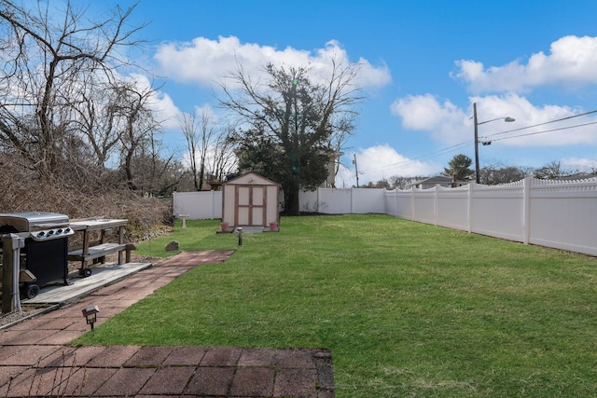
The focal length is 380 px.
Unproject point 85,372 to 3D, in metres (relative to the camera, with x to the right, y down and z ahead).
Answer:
(-1.43, 1.17, 2.53)

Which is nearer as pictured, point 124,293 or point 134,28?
point 124,293

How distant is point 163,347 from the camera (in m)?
2.94

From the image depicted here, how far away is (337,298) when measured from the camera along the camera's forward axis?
431 centimetres

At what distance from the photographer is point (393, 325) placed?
3389mm

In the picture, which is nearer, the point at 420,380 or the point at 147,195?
the point at 420,380

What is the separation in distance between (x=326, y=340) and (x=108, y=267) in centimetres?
499

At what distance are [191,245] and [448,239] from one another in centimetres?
700

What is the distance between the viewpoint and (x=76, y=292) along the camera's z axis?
4.78 meters

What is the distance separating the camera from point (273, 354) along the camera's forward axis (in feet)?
9.18

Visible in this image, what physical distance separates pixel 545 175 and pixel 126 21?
37.8 meters

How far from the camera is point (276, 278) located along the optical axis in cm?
540

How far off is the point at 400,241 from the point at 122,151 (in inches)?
386

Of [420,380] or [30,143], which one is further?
[30,143]

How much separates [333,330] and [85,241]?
4197 mm

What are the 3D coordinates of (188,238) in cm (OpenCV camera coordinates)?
(-351, 125, 1205)

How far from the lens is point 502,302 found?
13.6 ft

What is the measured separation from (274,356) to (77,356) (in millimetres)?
1467

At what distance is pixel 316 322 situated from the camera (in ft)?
11.5

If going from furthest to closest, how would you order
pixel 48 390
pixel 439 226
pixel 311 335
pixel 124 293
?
pixel 439 226 → pixel 124 293 → pixel 311 335 → pixel 48 390

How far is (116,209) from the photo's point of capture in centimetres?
934

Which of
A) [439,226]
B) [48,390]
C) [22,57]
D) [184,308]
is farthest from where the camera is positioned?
[439,226]

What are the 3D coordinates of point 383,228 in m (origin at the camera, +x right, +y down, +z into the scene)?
(3.16, 1.10, 13.91)
